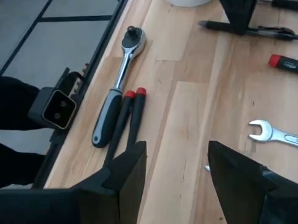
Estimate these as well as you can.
### If the gripper moves 2.8 inches in the direction it points, is it still short of the black-handled ratchet at pixel (114, 93), or not? (yes/no)
Yes.

### The black-handled ratchet at pixel (114, 93) — left of the gripper or not? (yes/no)
Yes.

